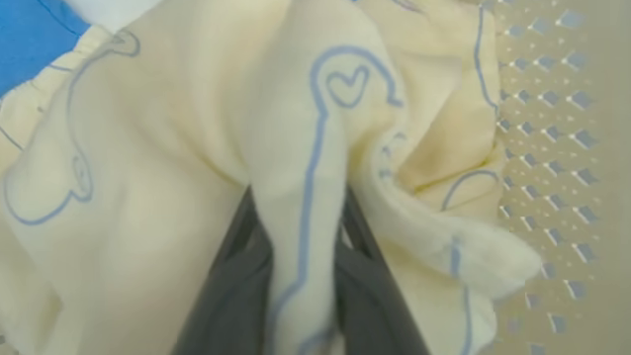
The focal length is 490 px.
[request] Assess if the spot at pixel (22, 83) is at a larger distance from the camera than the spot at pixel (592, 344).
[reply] yes
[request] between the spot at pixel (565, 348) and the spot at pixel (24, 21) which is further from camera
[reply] Looks like the spot at pixel (24, 21).
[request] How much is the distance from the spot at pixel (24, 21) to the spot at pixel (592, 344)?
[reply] roughly 0.273m
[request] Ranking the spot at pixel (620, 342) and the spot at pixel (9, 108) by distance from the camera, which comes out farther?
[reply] Farther: the spot at pixel (9, 108)
